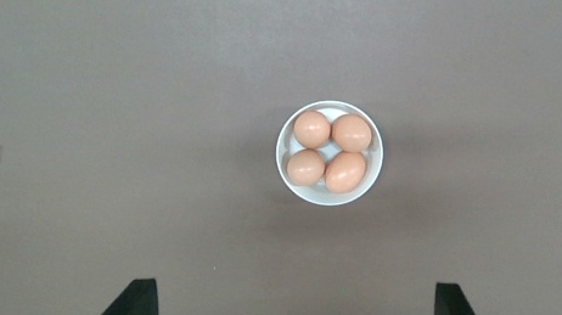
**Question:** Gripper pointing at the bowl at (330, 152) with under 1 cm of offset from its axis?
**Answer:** no

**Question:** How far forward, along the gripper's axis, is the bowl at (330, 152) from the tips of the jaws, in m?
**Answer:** 0.381 m

